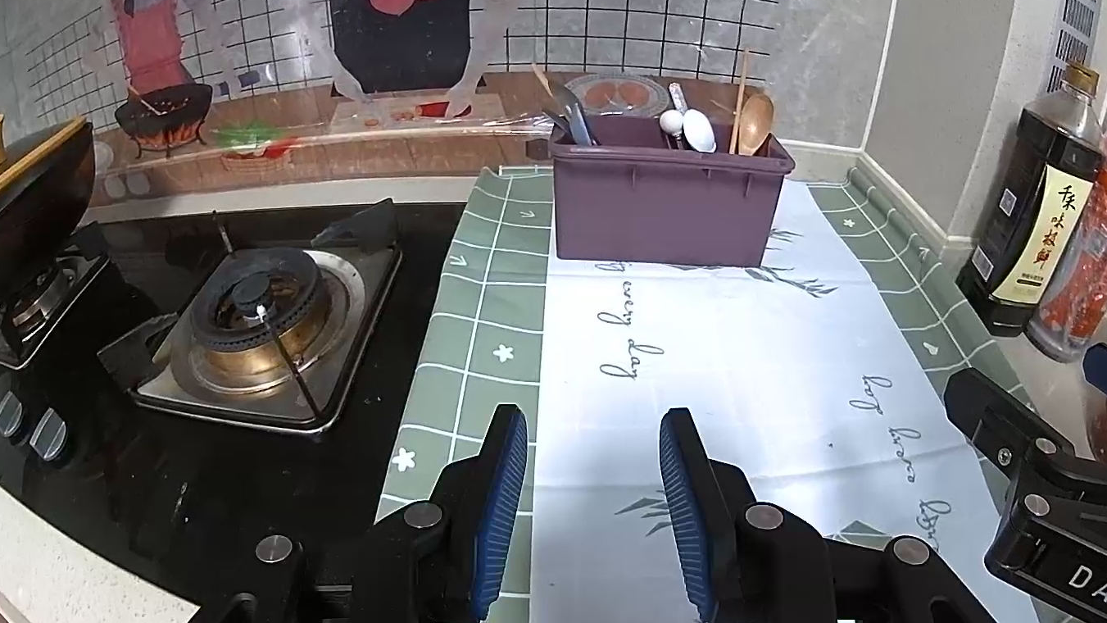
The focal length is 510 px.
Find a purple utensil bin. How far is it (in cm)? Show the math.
Pixel: (630, 196)
Edges: (553, 184), (778, 196)
Size in the image = √((778 - 553)² + (196 - 184)²) = 225 px
True size ≈ 18.2 cm
Distance = focal length × true size / size in the image = 510 × 18.2 / 225 = 41.3 cm
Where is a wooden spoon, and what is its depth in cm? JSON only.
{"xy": [758, 111], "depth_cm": 41.2}
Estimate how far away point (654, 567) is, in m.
0.227
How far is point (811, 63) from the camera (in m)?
0.491
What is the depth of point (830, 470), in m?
0.270
